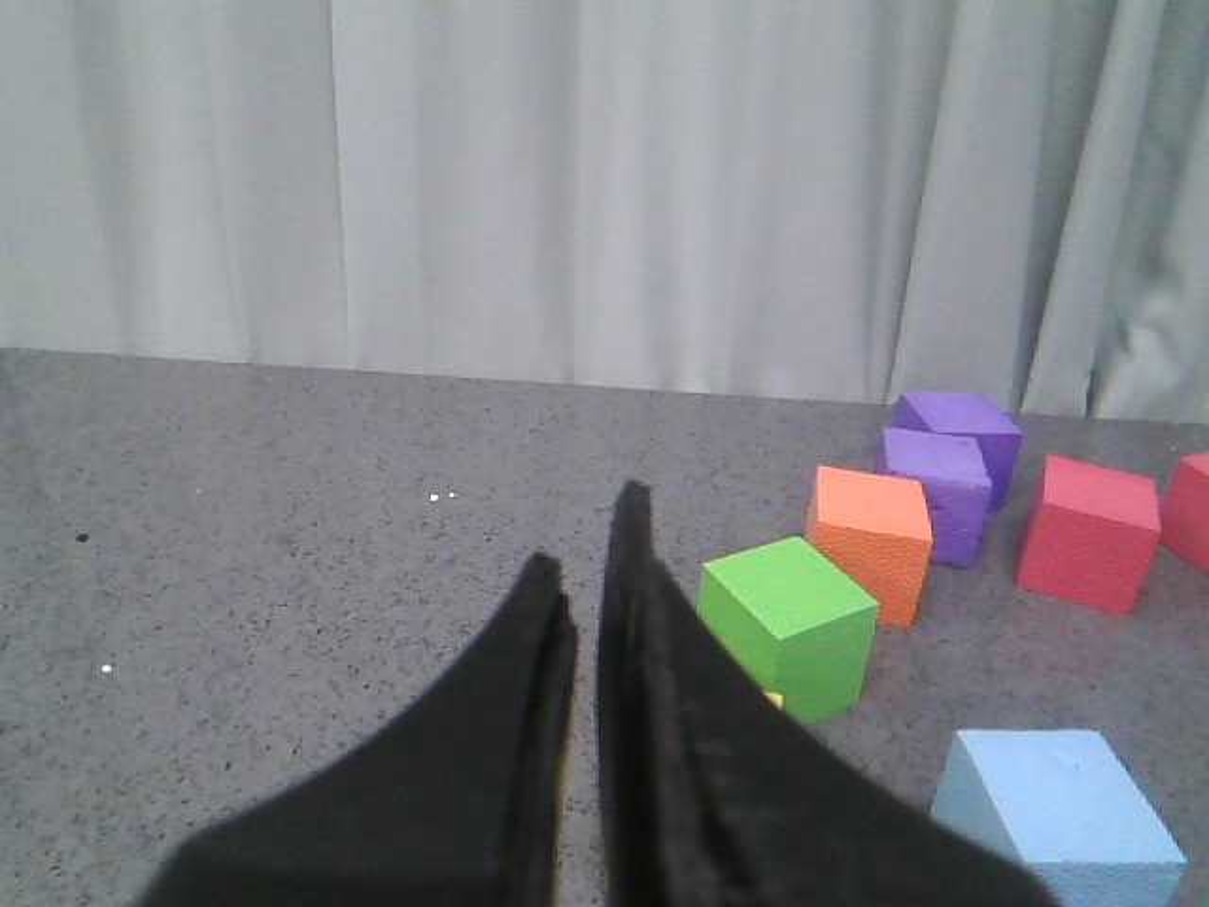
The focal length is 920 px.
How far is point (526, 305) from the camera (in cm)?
74.7
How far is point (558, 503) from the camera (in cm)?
61.0
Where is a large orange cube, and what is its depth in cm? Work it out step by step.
Pixel: (866, 520)
Opposite edges: (808, 536), (929, 556)
Size in pixels = √((929 − 808)² + (556 − 536)²) = 123 px
True size ≈ 6.3 cm
Distance = focal length × true size ÷ size in pixels = 920 × 6.3 ÷ 123 = 47.1 cm
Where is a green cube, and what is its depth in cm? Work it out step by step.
Pixel: (786, 613)
Opposite edges: (731, 556), (861, 686)
Size in pixels = √((861 − 731)² + (686 − 556)²) = 184 px
True size ≈ 8.8 cm
Distance = focal length × true size ÷ size in pixels = 920 × 8.8 ÷ 184 = 44.0 cm
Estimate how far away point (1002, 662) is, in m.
0.50
